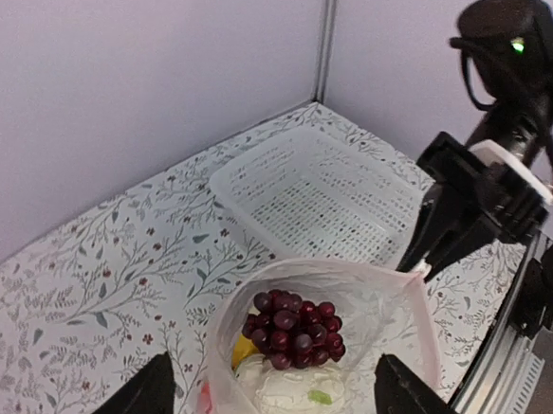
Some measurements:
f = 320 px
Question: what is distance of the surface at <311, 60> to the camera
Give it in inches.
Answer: 33.5 inches.

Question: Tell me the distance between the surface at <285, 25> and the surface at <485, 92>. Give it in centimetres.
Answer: 49.2 centimetres.

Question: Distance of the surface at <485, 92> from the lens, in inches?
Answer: 22.9 inches.

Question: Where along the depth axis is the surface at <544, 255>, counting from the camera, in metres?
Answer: 0.449 metres.

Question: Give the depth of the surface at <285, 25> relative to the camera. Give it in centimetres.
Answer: 70.1 centimetres.

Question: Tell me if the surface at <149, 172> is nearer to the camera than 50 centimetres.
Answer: No.

